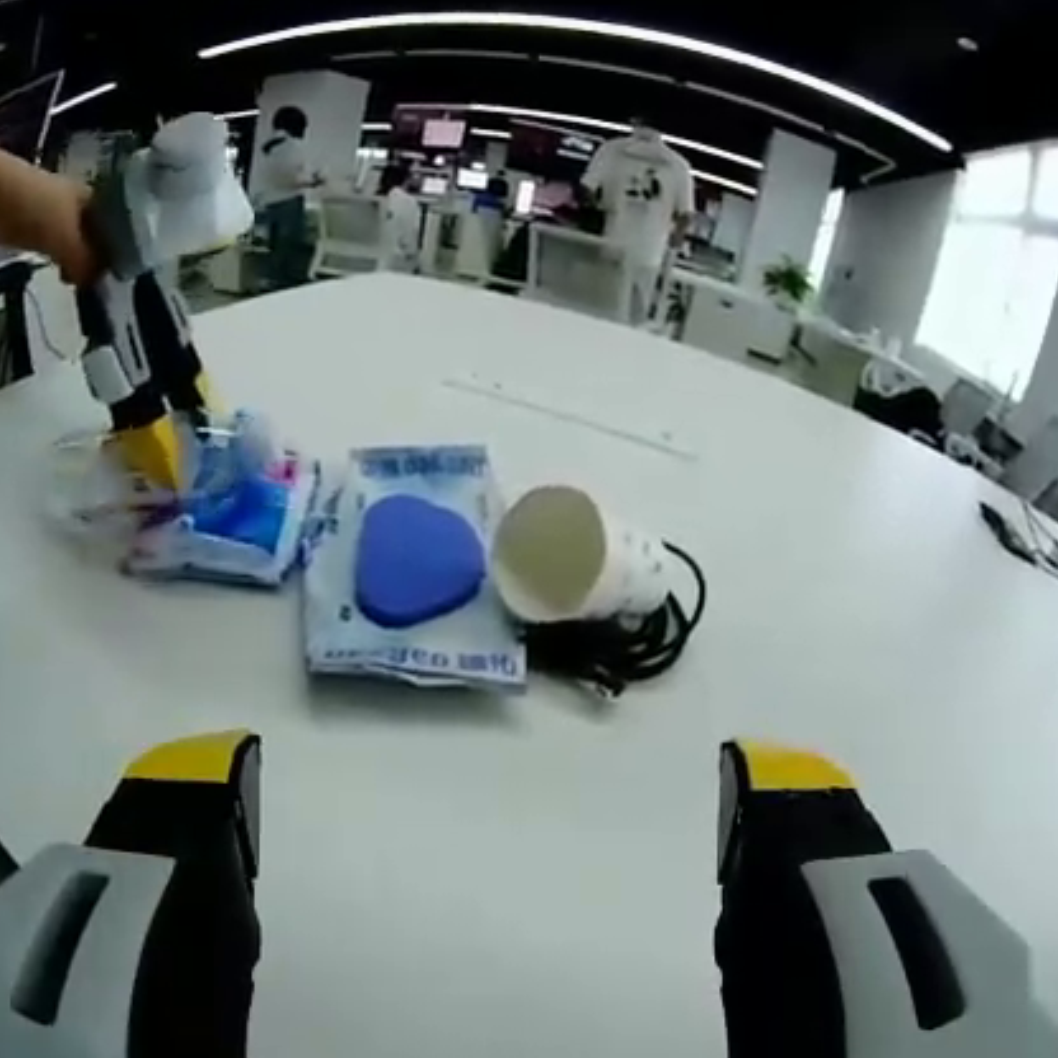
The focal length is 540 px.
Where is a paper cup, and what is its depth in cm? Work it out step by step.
Position in the image: (568, 563)
Edge pixels: (579, 492), (579, 619)
Size in pixels = 619 - 492 = 127 px
Physical size ≈ 6.0 cm
Distance = focal length * physical size / size in pixels = 540 * 6.0 / 127 = 25.5 cm
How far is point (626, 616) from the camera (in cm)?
27.3
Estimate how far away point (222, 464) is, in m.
0.302
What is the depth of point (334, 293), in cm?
91.6
